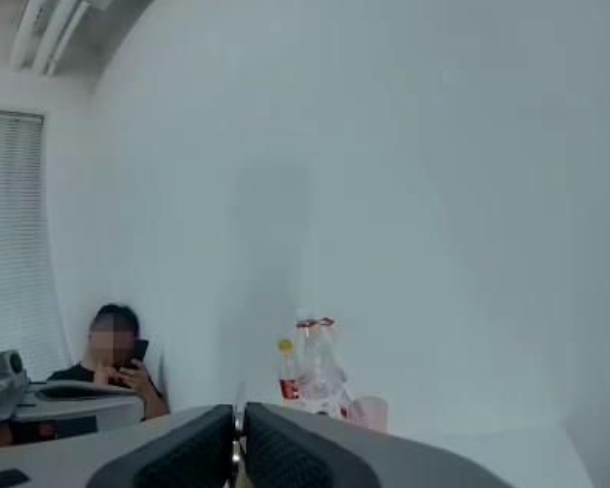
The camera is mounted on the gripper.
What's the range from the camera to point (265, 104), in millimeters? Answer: It's 413 millimeters away.
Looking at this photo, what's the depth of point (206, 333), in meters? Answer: Somewhere near 0.542 meters.
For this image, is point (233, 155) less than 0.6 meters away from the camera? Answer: yes
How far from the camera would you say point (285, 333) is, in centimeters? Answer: Estimated at 46.6 centimeters.
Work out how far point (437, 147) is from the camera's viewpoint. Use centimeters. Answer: It's 31.9 centimeters away.
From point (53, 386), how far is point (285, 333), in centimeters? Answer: Close to 41.0 centimeters.
